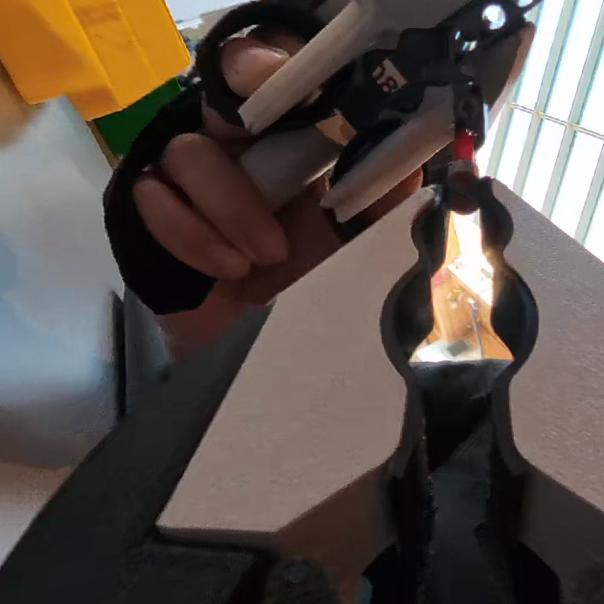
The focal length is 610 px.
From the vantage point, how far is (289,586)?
0.212 feet

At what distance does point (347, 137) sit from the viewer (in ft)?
0.718

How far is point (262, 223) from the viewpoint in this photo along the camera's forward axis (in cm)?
21.1

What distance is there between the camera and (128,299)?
0.433 meters

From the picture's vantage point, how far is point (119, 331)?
41.3 centimetres

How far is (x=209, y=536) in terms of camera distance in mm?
72

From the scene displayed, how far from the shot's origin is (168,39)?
43.2 cm
